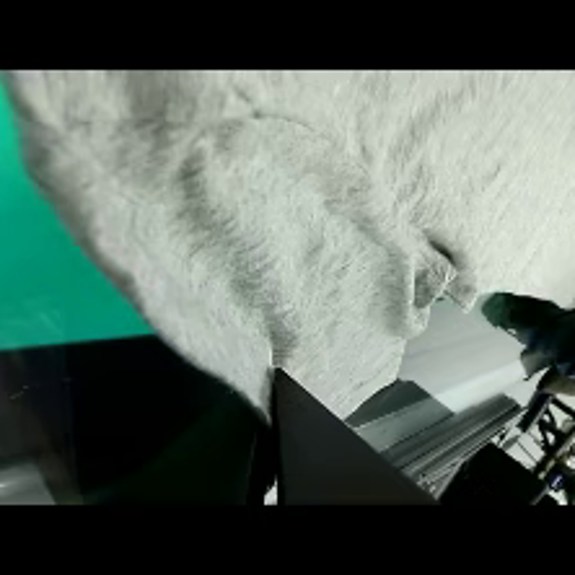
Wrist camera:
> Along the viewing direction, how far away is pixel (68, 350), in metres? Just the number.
0.173
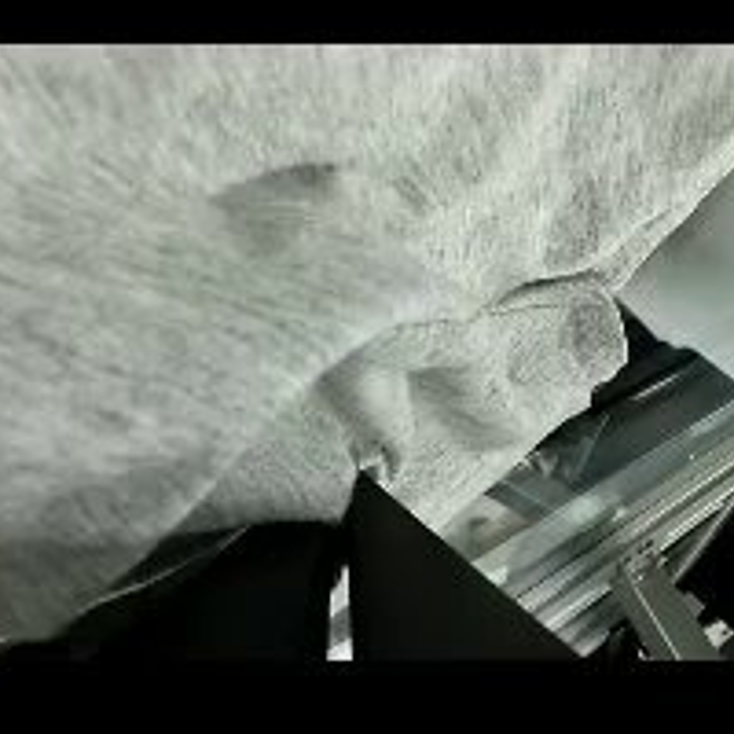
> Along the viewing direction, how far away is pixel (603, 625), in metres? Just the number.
0.551
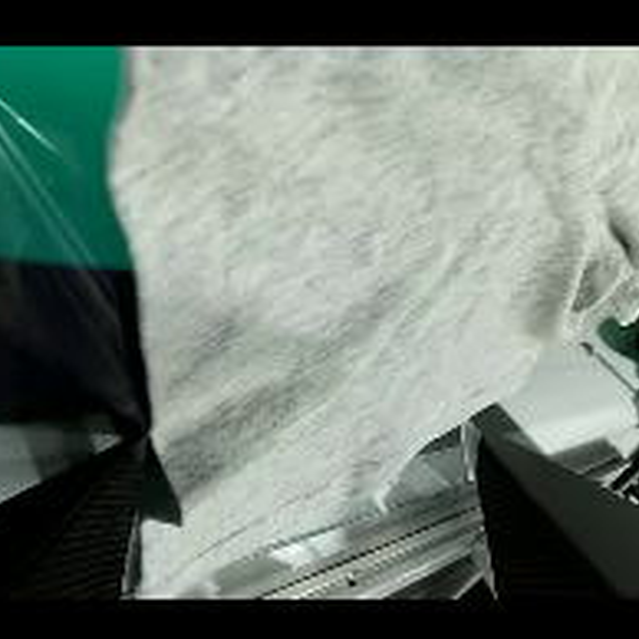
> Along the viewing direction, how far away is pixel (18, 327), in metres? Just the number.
0.152
